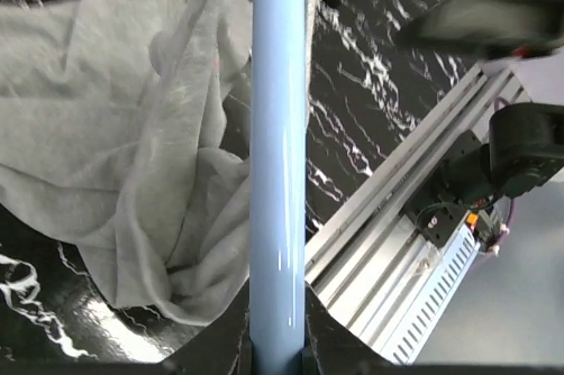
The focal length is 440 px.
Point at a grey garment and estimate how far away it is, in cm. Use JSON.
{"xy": [49, 104], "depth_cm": 32.8}
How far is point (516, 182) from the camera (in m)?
0.464
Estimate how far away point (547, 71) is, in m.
0.711
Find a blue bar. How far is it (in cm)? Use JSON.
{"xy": [279, 99], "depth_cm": 9.4}
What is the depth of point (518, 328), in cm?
56.6
